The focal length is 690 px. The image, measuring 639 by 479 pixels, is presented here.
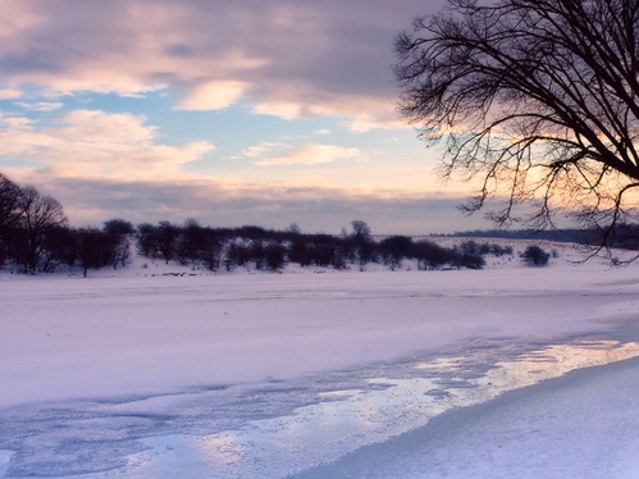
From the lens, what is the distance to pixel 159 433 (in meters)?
6.02

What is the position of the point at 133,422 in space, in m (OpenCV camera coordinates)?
(-1.71, 1.71, 6.50)

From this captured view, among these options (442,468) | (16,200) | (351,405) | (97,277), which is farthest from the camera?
(16,200)

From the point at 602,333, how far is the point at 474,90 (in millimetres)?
8915

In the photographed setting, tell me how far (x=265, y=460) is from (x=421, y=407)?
1896 millimetres

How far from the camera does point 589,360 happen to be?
822 centimetres

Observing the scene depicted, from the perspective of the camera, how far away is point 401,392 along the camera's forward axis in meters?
7.07

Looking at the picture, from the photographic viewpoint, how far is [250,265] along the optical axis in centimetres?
7529

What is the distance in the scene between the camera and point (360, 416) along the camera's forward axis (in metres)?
6.11

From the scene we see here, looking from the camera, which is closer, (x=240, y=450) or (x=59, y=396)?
(x=240, y=450)

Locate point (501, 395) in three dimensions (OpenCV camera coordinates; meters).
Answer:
(1.82, 1.56, 6.62)

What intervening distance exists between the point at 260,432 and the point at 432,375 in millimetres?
2795

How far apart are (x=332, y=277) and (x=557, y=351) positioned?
34354 millimetres

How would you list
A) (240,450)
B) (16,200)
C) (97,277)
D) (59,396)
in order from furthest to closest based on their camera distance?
(16,200), (97,277), (59,396), (240,450)

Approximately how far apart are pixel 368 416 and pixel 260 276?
153 feet

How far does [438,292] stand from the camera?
23514 millimetres

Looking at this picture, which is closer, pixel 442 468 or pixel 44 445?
pixel 442 468

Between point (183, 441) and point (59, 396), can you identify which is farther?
point (59, 396)

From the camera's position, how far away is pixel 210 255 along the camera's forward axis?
75.9 metres

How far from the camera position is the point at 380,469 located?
14.9ft

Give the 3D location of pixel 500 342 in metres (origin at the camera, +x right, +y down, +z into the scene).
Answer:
(2.83, 1.62, 10.42)

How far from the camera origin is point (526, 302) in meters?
17.4

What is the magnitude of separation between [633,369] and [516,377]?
1301 mm
